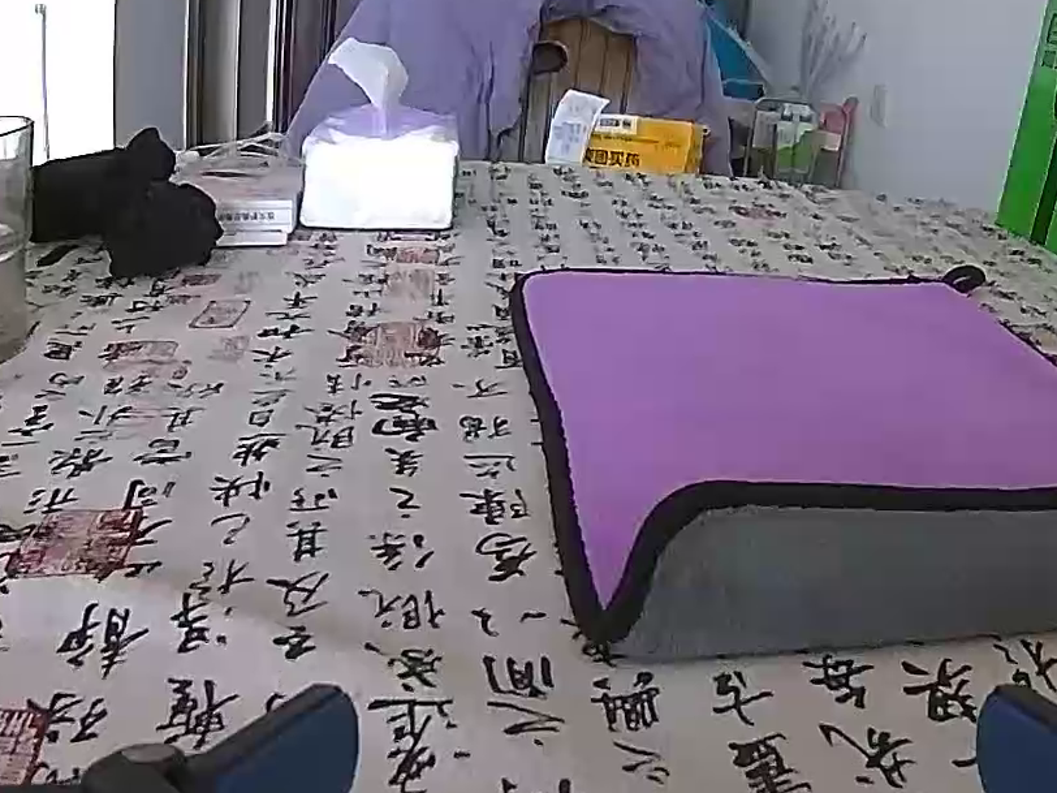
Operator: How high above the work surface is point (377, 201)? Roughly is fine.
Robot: About 17 mm.
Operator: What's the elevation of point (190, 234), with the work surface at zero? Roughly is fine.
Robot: About 19 mm.
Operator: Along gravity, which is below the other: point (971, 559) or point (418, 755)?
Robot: Point (418, 755).
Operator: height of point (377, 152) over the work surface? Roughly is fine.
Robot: About 49 mm.
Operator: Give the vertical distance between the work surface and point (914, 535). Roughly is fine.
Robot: About 30 mm.
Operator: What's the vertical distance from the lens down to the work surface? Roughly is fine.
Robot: About 176 mm.
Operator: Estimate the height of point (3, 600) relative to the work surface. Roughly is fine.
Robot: About 0 mm.
